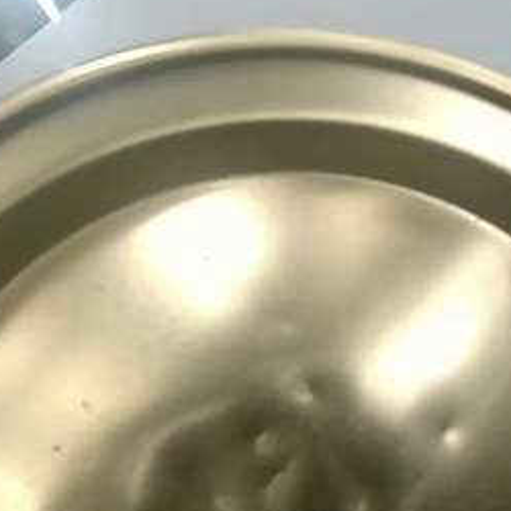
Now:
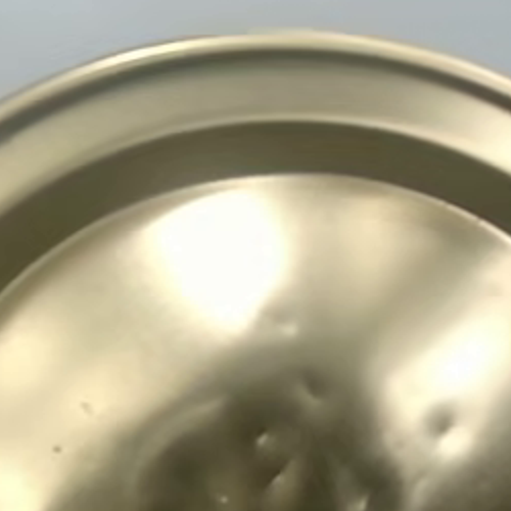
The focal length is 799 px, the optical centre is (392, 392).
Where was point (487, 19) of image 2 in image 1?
hidden
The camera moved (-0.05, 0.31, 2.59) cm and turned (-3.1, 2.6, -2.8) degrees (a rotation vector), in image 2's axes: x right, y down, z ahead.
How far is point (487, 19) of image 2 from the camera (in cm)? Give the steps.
In image 1: hidden, so can't triangulate
Depth by eye ≈ 38.0 cm
